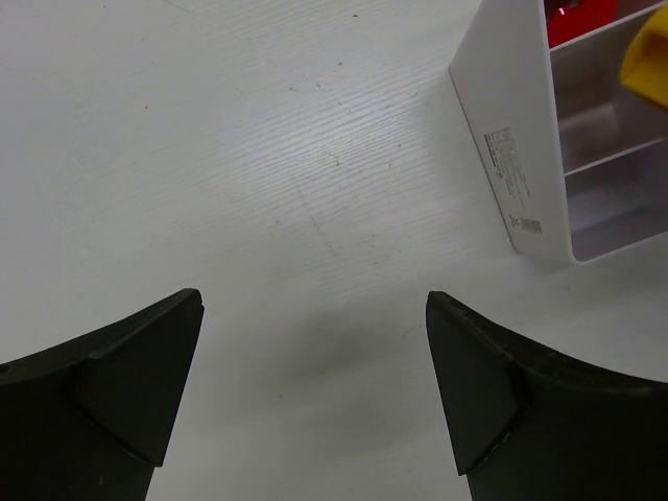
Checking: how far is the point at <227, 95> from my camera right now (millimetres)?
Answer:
284 millimetres from the camera.
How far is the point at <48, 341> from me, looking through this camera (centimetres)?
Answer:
30.3 centimetres.
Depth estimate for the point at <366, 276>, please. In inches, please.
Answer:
Estimated at 11.3 inches.
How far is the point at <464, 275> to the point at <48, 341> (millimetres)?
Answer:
That's roughly 309 millimetres.
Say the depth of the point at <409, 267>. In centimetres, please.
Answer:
Maybe 28.6 centimetres.
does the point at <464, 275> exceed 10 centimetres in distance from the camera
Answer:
Yes
